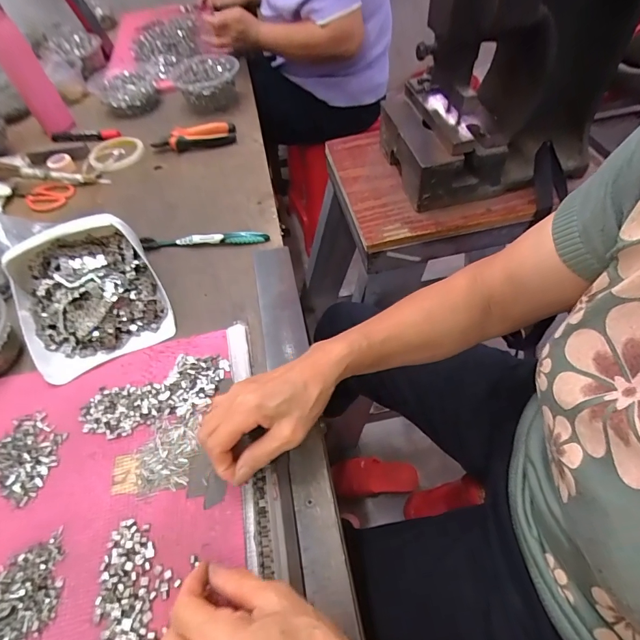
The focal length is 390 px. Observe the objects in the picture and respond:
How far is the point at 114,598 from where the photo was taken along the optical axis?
30.4cm

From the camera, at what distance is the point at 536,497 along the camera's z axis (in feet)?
1.247

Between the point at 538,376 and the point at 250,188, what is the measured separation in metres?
0.495

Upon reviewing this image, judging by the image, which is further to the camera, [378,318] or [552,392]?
[378,318]

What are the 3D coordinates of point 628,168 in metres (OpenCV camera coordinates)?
(0.201, -0.099, 0.256)

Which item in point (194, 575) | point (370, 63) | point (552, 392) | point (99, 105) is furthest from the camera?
point (370, 63)

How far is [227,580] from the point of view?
0.904 ft

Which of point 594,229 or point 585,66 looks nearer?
point 594,229

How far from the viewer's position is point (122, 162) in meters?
0.707

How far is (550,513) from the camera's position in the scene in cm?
36.0

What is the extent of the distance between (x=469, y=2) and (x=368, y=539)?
0.676 m

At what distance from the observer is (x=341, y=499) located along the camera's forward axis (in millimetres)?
963

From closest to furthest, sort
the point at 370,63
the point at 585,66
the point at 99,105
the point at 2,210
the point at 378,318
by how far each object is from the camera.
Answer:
the point at 378,318 → the point at 585,66 → the point at 2,210 → the point at 99,105 → the point at 370,63

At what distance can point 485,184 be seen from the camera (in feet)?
1.935

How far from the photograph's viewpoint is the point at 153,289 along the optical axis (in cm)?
48.3

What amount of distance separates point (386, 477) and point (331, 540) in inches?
27.82

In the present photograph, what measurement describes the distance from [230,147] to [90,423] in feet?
1.725

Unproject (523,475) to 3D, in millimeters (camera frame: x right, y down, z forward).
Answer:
(210, 161, 405)

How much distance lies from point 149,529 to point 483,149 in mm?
599

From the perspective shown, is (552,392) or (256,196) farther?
(256,196)

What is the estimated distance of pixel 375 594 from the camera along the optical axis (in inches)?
18.55

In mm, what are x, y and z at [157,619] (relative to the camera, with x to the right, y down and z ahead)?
(-123, 226, 296)

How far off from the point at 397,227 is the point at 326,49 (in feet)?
1.992
